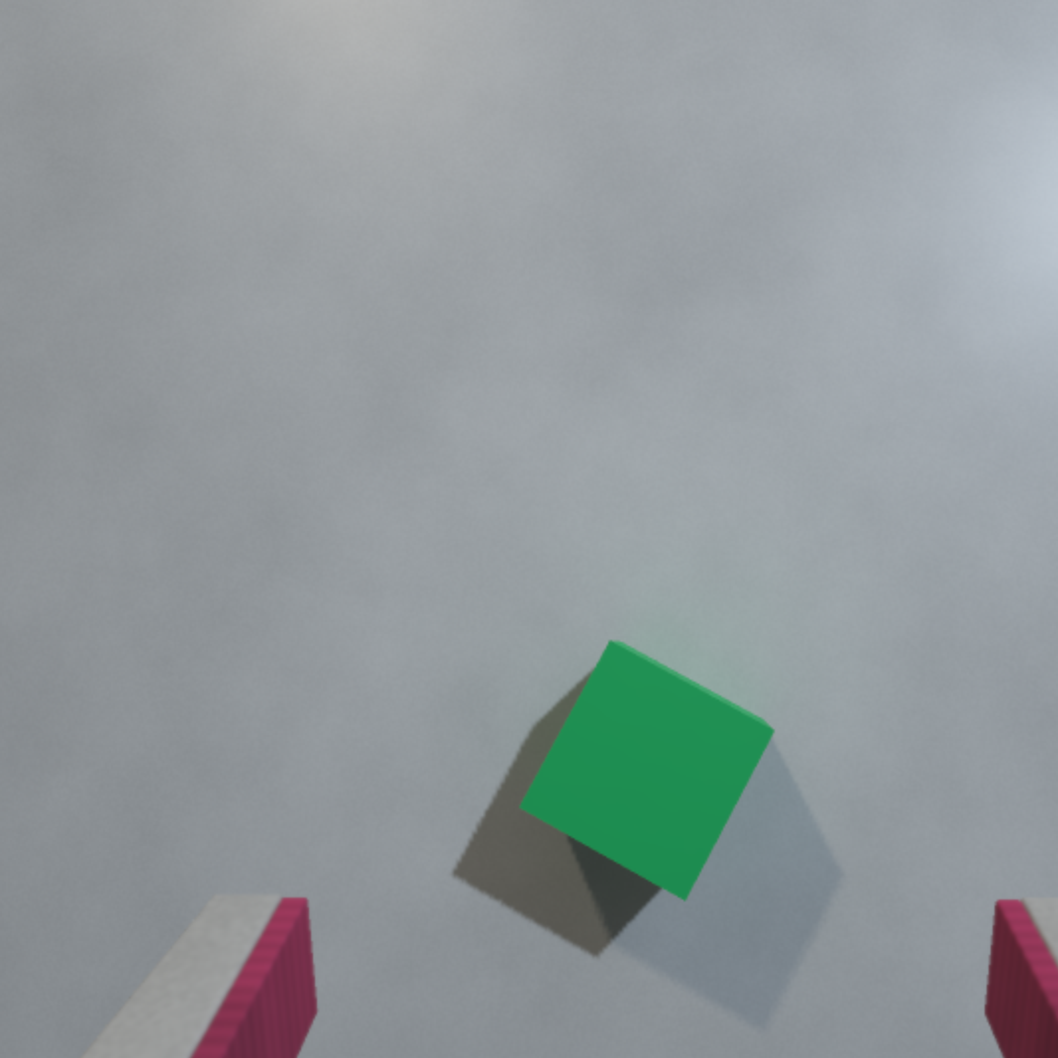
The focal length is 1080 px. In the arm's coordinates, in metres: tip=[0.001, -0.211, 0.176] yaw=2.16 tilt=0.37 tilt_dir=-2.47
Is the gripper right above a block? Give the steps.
Block: pixel (648, 767)
Where the gripper would land: (670, 803)
Offset right in the picture ≈ -0.004 m
Offset up in the picture ≈ 0.006 m
Picture right, in the arm's axes = (cos(yaw), sin(yaw)) = (cos(2.16), sin(2.16)) = (-0.556, 0.831)
Picture up, in the arm's axes = (-sin(yaw), cos(yaw)) = (-0.831, -0.556)
Move = offset right * picture right + offset up * picture up = -0.004 * (-0.556, 0.831) + 0.006 * (-0.831, -0.556) = (-0.003, -0.007) m
Target = tip + move = (0.001, -0.211) + (-0.003, -0.007) = (-0.002, -0.218) m
Distance to move = sqrt((-0.003)^2 + (-0.007)^2) = 0.008 m
Lined up (within 0.02 m)? 0.008 < 0.02, so yes
